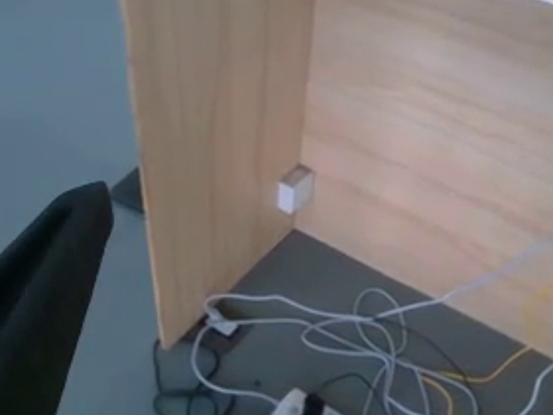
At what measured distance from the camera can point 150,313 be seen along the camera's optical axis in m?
1.367

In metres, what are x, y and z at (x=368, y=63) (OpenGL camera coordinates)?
(0.174, 0.261, -1.176)

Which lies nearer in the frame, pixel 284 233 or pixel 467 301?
pixel 467 301

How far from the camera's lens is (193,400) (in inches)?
48.35

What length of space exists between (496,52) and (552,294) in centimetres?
50.0

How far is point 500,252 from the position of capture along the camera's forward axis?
4.075 feet

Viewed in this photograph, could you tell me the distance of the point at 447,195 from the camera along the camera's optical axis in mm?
1240

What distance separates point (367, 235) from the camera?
1418 millimetres

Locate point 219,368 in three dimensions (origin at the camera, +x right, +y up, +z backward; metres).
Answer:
(-0.110, -0.325, -1.283)

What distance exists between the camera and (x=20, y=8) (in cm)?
217.0

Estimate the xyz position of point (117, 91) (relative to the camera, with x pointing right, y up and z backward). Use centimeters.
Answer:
(-45.2, 33.2, -189.3)

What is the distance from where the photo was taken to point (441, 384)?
1252mm

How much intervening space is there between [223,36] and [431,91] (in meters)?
0.385

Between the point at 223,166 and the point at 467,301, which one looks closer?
the point at 223,166

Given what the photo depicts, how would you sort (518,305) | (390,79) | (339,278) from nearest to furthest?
(390,79)
(518,305)
(339,278)

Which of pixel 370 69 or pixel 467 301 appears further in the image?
pixel 467 301

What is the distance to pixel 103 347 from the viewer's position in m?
1.311

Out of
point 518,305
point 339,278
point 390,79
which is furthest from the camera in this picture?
point 339,278

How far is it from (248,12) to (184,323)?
63.5 cm

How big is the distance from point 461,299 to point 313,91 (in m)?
0.547

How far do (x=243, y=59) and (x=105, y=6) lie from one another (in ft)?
4.290

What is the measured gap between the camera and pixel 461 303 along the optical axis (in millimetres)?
1369

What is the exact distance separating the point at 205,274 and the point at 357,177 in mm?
371
